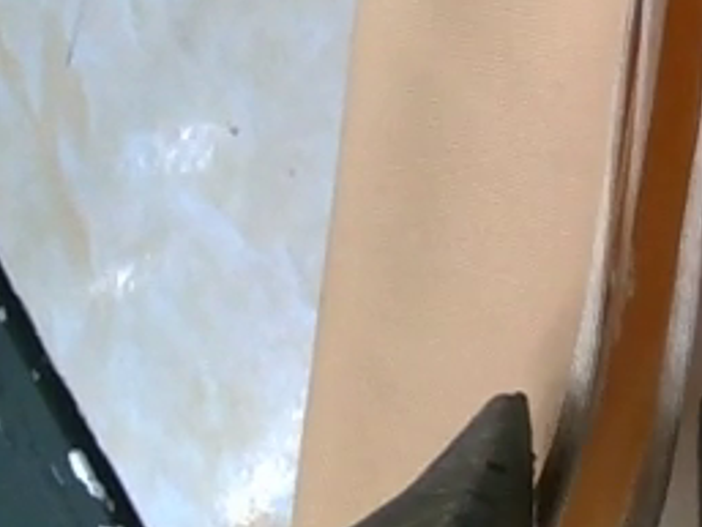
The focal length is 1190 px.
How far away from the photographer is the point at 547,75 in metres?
0.162

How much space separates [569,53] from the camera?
0.158 metres

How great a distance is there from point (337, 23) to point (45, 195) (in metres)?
0.092

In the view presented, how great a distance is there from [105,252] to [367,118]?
0.081 meters

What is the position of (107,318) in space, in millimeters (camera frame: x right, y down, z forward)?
(-46, 11, 253)

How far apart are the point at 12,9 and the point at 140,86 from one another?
0.045 meters

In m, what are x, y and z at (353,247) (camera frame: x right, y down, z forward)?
(0.001, -0.003, 0.195)

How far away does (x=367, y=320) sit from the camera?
0.639ft

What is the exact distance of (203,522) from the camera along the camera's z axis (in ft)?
0.782

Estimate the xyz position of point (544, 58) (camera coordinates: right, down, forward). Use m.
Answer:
(0.027, -0.028, 0.162)

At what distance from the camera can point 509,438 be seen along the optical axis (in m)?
0.126

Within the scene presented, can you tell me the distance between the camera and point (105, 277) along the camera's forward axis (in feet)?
0.827

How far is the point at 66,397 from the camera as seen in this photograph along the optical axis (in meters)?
0.267

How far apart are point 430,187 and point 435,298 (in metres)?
0.017

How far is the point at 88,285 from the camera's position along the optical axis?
25.6 cm

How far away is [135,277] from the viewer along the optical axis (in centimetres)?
24.5
